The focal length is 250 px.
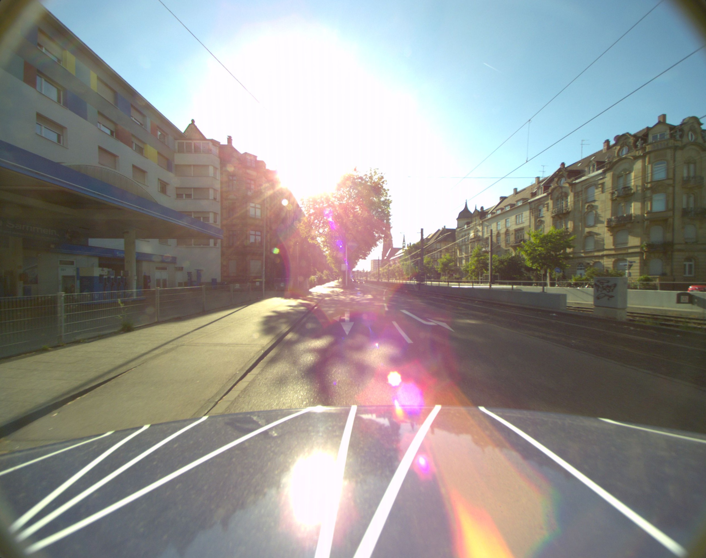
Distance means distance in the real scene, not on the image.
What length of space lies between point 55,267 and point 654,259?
57.3 m

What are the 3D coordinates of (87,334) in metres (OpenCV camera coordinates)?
(-7.29, 1.44, 6.78)

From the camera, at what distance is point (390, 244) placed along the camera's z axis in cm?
2749

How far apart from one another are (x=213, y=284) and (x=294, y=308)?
68.3 feet

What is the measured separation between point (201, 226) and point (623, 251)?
1821 inches

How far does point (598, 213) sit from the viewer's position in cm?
3475

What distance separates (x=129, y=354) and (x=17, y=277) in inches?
707

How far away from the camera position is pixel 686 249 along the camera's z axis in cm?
2792

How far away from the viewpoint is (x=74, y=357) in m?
4.74

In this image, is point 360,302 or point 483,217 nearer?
point 360,302

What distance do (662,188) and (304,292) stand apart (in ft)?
137

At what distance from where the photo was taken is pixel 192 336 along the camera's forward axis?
6.62m

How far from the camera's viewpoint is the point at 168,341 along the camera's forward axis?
20.0ft

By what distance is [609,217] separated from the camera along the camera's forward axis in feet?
107

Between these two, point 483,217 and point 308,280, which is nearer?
point 308,280

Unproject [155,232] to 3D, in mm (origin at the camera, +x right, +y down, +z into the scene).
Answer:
(-12418, -3042, 15447)

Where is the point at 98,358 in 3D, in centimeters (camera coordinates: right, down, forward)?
(-489, 147, 474)

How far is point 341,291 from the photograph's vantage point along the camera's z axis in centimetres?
3148

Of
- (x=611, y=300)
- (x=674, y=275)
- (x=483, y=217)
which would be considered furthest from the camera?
(x=483, y=217)

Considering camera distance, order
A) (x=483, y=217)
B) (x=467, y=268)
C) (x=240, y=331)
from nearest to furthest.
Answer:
(x=240, y=331)
(x=467, y=268)
(x=483, y=217)

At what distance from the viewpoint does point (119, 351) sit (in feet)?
17.2

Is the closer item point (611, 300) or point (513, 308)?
point (611, 300)

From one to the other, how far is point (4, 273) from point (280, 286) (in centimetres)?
1801
